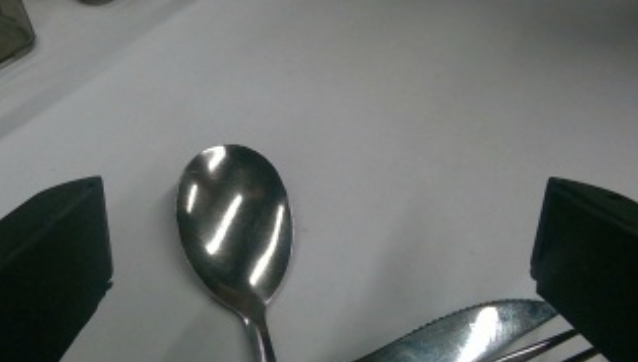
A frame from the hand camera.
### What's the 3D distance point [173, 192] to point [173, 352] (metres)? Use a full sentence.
Measured in 3D, the distance from point [173, 192] to point [173, 352] is 0.052 metres.

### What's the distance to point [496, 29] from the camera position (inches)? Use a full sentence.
From the lens, point [496, 29] is about 9.5 inches away.

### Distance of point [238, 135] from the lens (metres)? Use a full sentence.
Looking through the camera, point [238, 135] is about 0.165 metres away.

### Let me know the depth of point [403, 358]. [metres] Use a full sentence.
Looking through the camera, point [403, 358] is about 0.124 metres away.

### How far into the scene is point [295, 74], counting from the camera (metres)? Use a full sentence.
Point [295, 74] has a depth from the camera of 0.192 metres.

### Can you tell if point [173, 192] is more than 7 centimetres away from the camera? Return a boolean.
true

